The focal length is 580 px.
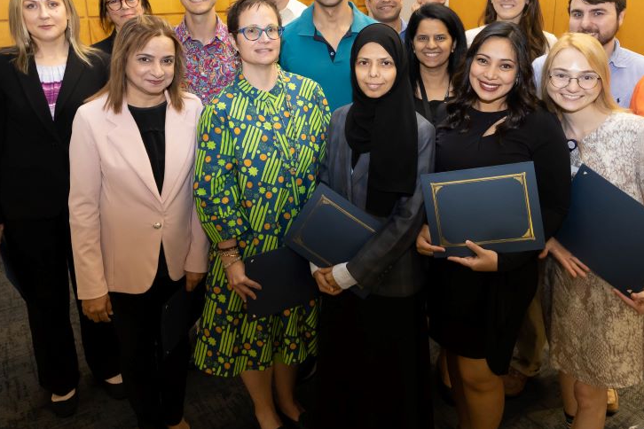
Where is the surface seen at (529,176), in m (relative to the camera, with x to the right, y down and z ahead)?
(0.59, -0.11, 1.57)

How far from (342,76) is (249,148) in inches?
38.5

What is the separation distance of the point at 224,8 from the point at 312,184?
192 inches

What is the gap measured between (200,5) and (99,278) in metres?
1.60

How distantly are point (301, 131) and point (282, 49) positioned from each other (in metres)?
1.04

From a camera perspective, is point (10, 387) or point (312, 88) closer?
point (312, 88)

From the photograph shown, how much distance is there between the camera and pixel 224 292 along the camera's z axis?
218cm

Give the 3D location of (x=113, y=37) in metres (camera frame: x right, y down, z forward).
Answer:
(-1.07, -0.92, 3.11)

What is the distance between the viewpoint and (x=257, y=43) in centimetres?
193

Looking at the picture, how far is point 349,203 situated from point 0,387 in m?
2.21

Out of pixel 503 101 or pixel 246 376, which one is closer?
pixel 503 101

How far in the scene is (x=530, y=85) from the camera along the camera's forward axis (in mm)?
1667

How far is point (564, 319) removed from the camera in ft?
6.10

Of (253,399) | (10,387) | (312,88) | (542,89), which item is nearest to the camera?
(542,89)

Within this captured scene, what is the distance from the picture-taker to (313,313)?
7.45ft

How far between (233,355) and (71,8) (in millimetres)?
1551

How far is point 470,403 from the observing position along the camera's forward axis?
2.02 metres

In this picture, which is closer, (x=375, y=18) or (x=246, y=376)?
(x=246, y=376)

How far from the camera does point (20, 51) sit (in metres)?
2.36

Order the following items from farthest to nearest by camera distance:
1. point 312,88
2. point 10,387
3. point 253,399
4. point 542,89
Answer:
point 10,387 → point 253,399 → point 312,88 → point 542,89

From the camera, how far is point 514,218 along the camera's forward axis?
1.62 meters

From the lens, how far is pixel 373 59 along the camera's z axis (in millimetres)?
1675

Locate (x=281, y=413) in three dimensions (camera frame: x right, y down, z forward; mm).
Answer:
(-169, 880, 2607)
